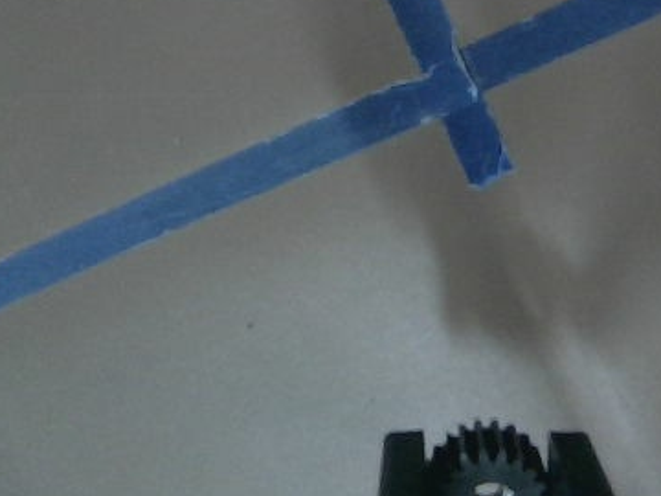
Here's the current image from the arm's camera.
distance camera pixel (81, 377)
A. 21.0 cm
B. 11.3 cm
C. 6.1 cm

A.

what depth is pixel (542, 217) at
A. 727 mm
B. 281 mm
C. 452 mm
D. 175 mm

D.

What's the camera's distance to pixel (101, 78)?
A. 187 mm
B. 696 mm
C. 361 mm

A.

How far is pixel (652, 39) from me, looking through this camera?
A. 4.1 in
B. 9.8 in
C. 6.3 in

C.

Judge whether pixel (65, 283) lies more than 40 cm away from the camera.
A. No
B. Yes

A.

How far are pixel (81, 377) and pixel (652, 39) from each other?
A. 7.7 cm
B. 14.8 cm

B.

